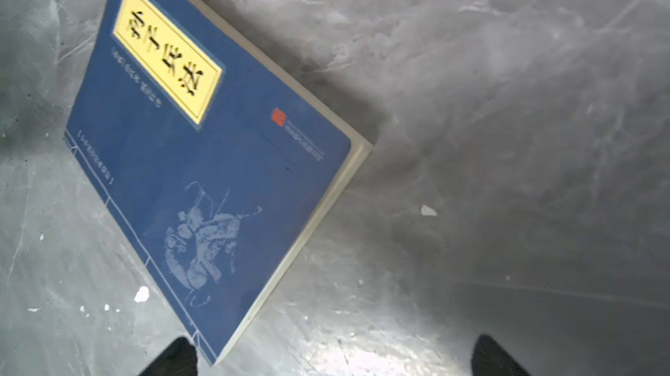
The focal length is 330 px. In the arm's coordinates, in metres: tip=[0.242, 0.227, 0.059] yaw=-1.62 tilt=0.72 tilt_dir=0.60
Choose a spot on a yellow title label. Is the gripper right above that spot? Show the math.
Yellow title label: at (176, 62)
Spot straight below the gripper: (382, 302)
Offset right in the picture: about -0.106 m
Offset up in the picture: about 0.108 m
Picture right, in the arm's axes = (cos(yaw), sin(yaw)) = (cos(-1.62), sin(-1.62)) = (-0.049, -0.999)
Picture up, in the arm's axes = (-sin(yaw), cos(yaw)) = (0.999, -0.049)
Move = offset right * picture right + offset up * picture up = -0.106 * (-0.049, -0.999) + 0.108 * (0.999, -0.049) = (0.113, 0.101) m
Goal = tip + move = (0.242, 0.227) + (0.113, 0.101) = (0.355, 0.328) m
Distance to move = sqrt(0.113^2 + 0.101^2) = 0.152 m
Lined up (within 0.02 m)? 0.152 >= 0.02, so no
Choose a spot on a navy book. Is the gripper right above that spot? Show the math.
Navy book: at (218, 158)
Spot straight below the gripper: (382, 302)
Offset right in the picture: about -0.079 m
Offset up in the picture: about 0.059 m
Picture right, in the arm's axes = (cos(yaw), sin(yaw)) = (cos(-1.62), sin(-1.62)) = (-0.049, -0.999)
Picture up, in the arm's axes = (-sin(yaw), cos(yaw)) = (0.999, -0.049)
Move = offset right * picture right + offset up * picture up = -0.079 * (-0.049, -0.999) + 0.059 * (0.999, -0.049) = (0.063, 0.076) m
Goal = tip + move = (0.242, 0.227) + (0.063, 0.076) = (0.305, 0.303) m
Distance to move = sqrt(0.063^2 + 0.076^2) = 0.099 m
Lined up (within 0.02 m)? 0.099 >= 0.02, so no
